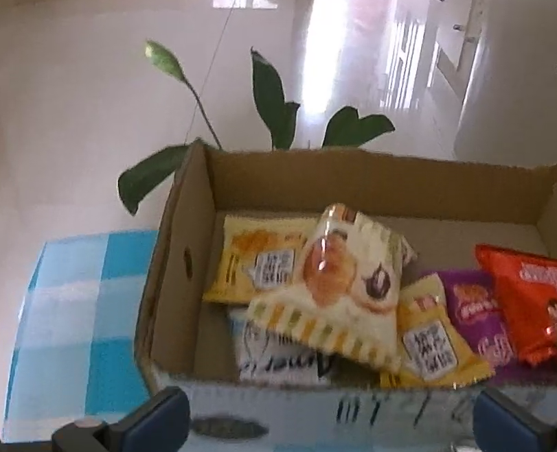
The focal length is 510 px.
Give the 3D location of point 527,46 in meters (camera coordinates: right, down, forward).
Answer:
(0.381, -0.292, 0.702)

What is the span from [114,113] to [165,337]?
42.19 inches

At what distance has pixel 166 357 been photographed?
9.21 inches

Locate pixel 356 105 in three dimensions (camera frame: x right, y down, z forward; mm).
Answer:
(198, -317, 1309)

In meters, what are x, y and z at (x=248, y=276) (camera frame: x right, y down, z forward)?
(-0.018, 0.031, 0.314)

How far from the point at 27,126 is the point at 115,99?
238mm

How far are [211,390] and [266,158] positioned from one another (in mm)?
193

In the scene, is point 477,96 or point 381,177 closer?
point 381,177

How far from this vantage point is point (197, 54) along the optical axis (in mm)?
1532

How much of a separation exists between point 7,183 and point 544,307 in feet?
3.341

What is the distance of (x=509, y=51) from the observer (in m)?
0.765

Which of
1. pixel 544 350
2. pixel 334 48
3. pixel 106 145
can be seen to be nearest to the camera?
pixel 544 350

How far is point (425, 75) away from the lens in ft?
4.964

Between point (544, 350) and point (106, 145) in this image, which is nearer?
point (544, 350)

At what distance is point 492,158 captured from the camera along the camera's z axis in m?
0.841

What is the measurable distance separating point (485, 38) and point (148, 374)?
906 millimetres

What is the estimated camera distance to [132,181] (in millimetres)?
597

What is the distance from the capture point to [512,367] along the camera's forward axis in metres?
0.247

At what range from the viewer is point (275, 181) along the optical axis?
1.236 feet

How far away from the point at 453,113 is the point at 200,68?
72.8 cm

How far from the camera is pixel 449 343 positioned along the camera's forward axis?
26.5cm

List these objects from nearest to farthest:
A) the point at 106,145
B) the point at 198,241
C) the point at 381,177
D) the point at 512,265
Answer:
the point at 512,265 → the point at 198,241 → the point at 381,177 → the point at 106,145

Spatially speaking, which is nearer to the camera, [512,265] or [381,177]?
[512,265]
